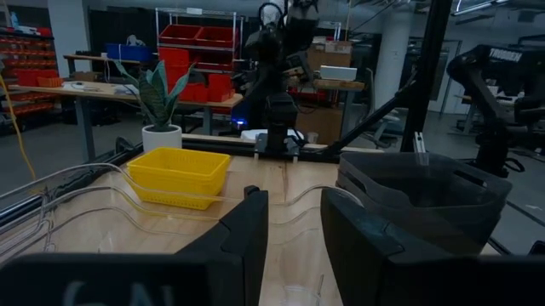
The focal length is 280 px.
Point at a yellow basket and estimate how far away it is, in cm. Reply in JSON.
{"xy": [203, 167], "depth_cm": 57.1}
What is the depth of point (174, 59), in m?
2.320
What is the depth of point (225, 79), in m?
2.340
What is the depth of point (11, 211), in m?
0.418
